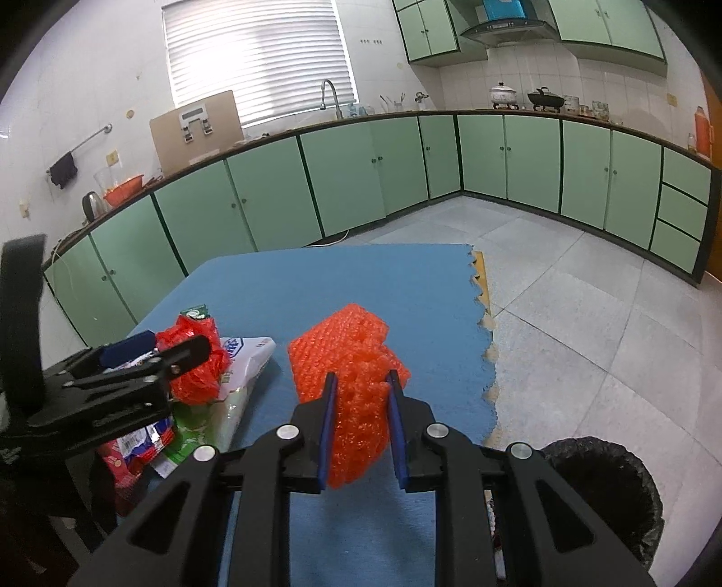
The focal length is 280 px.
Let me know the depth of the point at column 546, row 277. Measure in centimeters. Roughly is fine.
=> 108 centimeters from the camera.
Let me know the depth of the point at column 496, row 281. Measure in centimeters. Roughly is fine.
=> 114 centimeters from the camera.
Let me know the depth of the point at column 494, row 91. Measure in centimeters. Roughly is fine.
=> 151 centimeters from the camera.
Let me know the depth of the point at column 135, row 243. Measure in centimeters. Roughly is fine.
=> 109 centimeters from the camera.
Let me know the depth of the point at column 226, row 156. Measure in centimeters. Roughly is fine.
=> 119 centimeters from the camera.
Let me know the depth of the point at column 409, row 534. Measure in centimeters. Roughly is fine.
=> 12 centimeters from the camera.
